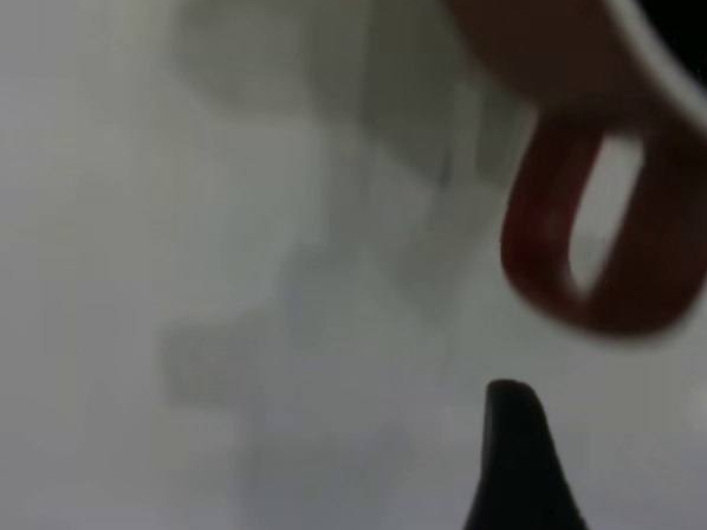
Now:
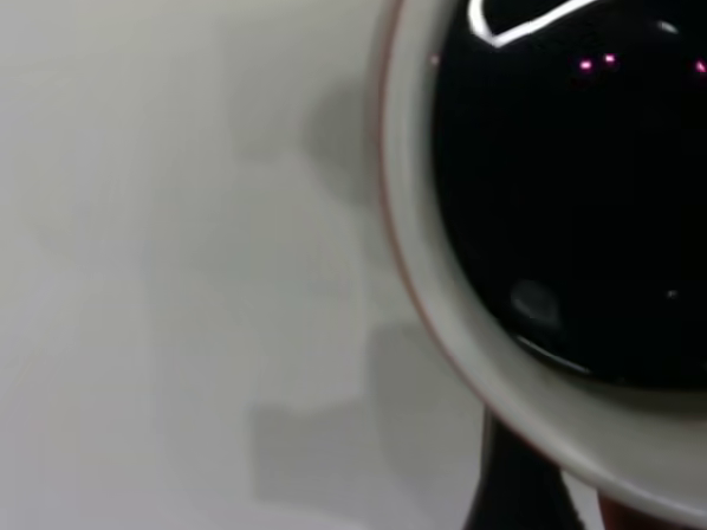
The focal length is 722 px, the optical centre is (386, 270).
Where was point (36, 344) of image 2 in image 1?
out of view
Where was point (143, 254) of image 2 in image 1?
out of view
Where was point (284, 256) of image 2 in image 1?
out of view
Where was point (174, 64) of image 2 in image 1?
out of view
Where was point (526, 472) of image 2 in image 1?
on the gripper
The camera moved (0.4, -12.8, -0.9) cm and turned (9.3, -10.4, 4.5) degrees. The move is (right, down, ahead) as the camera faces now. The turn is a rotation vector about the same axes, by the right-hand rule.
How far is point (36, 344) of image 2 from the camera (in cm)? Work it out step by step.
In image 1: out of view, so can't triangulate
Depth by eye ≈ 19.2 cm
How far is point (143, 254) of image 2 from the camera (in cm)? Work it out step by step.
In image 1: out of view, so can't triangulate
Depth by eye ≈ 18.4 cm
